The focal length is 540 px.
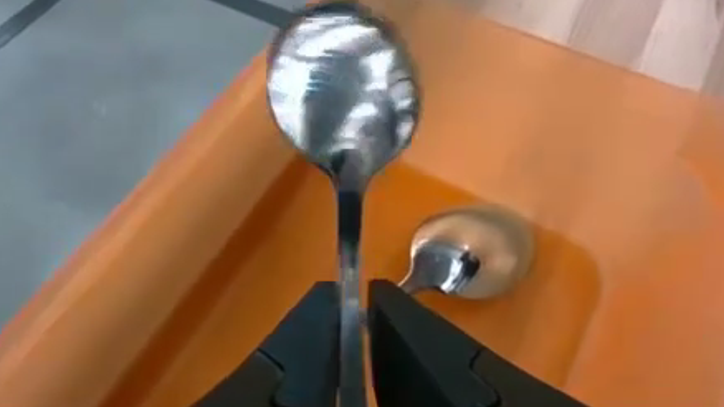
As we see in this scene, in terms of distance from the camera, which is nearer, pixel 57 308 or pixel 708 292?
pixel 57 308

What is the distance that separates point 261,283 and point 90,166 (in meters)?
1.235

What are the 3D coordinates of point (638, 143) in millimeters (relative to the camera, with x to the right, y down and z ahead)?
(77, -17, 159)

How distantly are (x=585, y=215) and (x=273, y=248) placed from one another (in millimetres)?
102

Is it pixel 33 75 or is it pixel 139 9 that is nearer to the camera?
pixel 33 75

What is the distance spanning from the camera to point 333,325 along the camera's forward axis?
8.3 cm

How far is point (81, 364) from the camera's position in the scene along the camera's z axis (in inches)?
4.87

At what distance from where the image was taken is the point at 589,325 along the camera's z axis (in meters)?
0.174

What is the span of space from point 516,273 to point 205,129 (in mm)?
106

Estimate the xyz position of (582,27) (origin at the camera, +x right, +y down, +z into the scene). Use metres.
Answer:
(0.100, -0.080, 0.255)

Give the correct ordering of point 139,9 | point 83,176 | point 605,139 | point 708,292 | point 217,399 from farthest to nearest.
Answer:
1. point 139,9
2. point 83,176
3. point 605,139
4. point 708,292
5. point 217,399

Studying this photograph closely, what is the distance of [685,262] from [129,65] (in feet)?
4.944

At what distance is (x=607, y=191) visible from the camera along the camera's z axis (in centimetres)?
17.1

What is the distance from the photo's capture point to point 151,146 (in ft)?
4.170

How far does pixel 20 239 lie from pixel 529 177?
124.7 centimetres

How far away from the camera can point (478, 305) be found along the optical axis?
175 millimetres

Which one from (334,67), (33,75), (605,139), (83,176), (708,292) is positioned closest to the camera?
(334,67)

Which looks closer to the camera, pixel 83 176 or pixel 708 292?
pixel 708 292

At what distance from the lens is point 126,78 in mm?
1387

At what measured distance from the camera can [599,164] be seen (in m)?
0.169

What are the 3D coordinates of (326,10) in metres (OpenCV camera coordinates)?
(-0.007, -0.037, 0.103)

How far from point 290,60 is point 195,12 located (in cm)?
160.1

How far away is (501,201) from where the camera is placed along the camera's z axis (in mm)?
194
